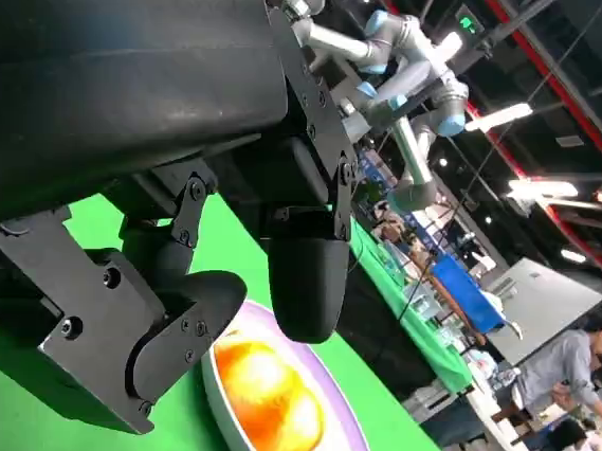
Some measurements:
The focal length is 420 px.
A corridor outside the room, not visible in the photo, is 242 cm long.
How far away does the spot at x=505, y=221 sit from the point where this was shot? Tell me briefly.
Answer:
It's about 631.0 cm away.
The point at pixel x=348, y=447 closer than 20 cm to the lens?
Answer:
no
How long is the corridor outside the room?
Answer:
The corridor is 242 cm long.
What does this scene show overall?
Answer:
A black robotic hand or gripper hovers over a bright green surface, above a pale dish with rounded orange-yellow contents. Behind it is a busy indoor workspace with white robot arms, cluttered tables and a person in a grey top. Bright lights and red pipes run along a dark ceiling.
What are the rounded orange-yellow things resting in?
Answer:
They are in a pale dish with a light purple rim.
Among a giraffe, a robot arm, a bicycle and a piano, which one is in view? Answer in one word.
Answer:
Arm
